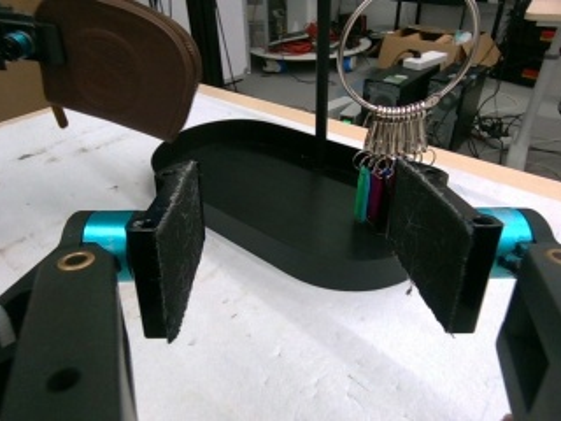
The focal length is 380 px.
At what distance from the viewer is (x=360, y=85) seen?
2.510 m

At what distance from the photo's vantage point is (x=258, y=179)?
1.309 ft

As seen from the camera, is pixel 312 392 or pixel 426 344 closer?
pixel 312 392

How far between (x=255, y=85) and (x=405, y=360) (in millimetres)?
2606

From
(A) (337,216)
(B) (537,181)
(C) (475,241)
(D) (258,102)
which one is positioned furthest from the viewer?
(D) (258,102)

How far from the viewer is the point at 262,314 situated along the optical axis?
258mm

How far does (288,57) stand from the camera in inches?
108.30

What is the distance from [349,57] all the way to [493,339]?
2.940 meters

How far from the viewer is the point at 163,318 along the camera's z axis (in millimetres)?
78

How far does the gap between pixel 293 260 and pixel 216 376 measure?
3.69 inches

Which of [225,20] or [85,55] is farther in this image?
[225,20]

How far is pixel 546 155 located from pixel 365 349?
6.213 ft

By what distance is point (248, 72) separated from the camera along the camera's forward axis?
273.8cm

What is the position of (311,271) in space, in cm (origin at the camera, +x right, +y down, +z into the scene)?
(2.1, 4.3, 27.1)

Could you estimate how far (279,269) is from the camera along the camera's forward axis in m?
0.291

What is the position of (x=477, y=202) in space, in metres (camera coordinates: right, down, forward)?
(0.180, -0.007, 0.354)

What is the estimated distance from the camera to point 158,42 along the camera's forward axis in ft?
0.775

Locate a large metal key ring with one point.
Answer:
(407, 44)
